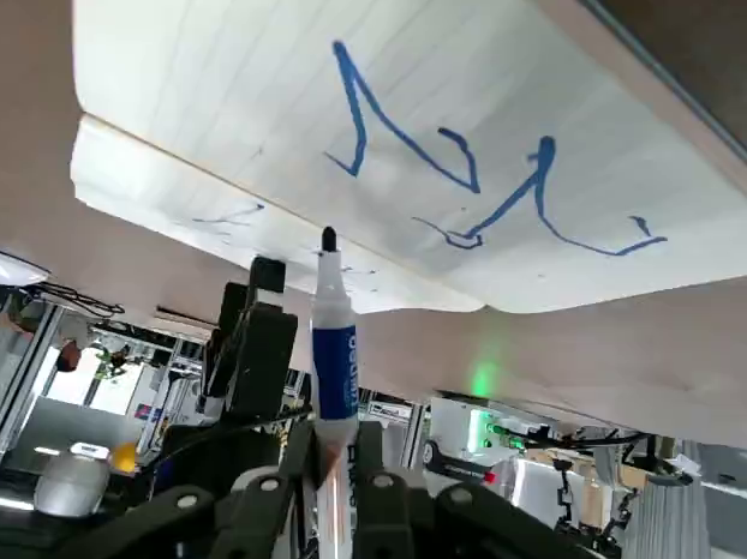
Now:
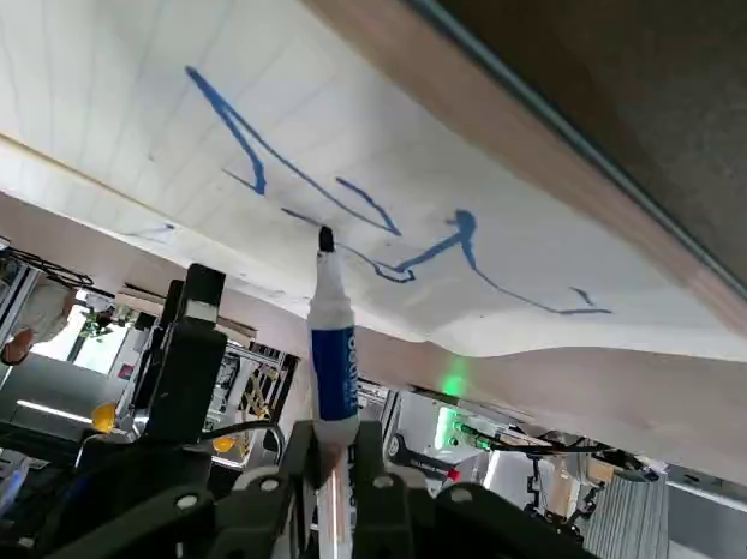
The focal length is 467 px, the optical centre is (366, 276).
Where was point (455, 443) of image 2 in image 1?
[489, 444]
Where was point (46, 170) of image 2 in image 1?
[154, 167]
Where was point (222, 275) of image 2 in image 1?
[284, 265]
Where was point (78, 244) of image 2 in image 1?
[125, 265]
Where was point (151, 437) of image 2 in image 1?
[235, 413]
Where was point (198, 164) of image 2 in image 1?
[310, 136]
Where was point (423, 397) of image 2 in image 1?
[452, 401]
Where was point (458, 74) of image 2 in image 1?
[564, 16]
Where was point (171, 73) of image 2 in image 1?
[321, 47]
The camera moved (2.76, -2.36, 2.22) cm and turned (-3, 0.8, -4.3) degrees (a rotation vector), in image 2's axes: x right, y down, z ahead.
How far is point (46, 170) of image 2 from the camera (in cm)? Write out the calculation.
Same point in image 1: (154, 167)
Lens distortion: small
With the camera's turn undone = (154, 167) rotated by (3, -0.8, 4.3) degrees = (153, 124)
Parallax in x = 153 - 46 = 107 px
Pixels from centre = 153 - 366 = -213 px
Depth = (focal length * move right - pixels from centre * move ahead) / parallax = (467 * 2.76 - (-213) * 2.22) / 107 = (1288.92 - (-472.86)) / 107 = 1761.78 / 107 = 16.5 cm
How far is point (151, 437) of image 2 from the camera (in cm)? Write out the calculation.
Same point in image 1: (235, 413)
Lens distortion: small
With the camera's turn undone = (235, 413) rotated by (3, -0.8, 4.3) degrees = (221, 377)
Parallax in x = 221 - 151 = 70 px
Pixels from centre = 221 - 366 = -145 px
Depth = (focal length * move right - pixels from centre * move ahead) / parallax = (467 * 2.76 - (-145) * 2.22) / 70 = (1288.92 - (-321.9)) / 70 = 1610.82 / 70 = 23.0 cm
